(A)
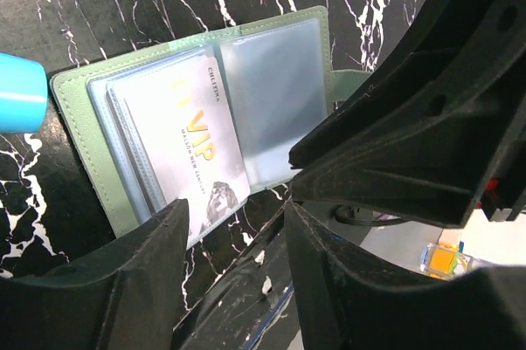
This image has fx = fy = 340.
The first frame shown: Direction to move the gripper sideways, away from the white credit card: right.
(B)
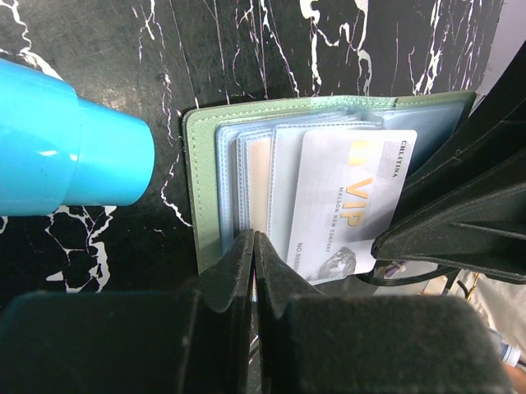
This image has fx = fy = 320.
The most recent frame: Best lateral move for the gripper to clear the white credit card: left.
